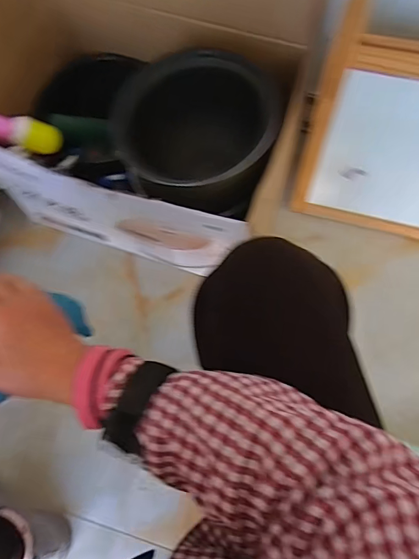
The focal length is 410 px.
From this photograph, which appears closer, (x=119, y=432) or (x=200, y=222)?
(x=119, y=432)

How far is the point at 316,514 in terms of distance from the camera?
21.4 centimetres

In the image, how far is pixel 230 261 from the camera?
13.79 inches

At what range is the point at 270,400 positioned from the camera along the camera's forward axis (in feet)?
0.881

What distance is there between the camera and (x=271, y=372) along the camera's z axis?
35.1 centimetres

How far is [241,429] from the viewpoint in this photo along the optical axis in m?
0.255

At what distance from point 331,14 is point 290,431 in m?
0.592

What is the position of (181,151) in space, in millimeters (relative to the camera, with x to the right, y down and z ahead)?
(-47, -210, 680)

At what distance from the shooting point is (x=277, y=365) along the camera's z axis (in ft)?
1.152

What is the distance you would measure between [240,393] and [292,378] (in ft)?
0.313

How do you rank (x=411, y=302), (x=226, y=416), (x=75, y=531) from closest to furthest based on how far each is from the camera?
(x=226, y=416)
(x=75, y=531)
(x=411, y=302)

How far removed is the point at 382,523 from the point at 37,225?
0.785 m

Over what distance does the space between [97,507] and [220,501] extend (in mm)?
515

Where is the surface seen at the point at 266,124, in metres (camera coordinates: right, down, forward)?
(0.076, -0.208, 0.556)

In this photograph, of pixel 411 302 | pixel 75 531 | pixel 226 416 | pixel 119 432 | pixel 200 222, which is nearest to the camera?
pixel 226 416

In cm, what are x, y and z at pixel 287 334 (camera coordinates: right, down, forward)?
(6.6, 4.7, 35.3)

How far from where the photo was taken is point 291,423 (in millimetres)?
246

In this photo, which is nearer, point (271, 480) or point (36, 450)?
point (271, 480)

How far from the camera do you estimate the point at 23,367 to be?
1.007ft

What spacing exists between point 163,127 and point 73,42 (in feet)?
0.874

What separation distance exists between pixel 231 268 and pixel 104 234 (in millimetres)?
459

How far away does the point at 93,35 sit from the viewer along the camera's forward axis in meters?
0.744

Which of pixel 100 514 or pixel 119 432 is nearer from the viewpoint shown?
pixel 119 432
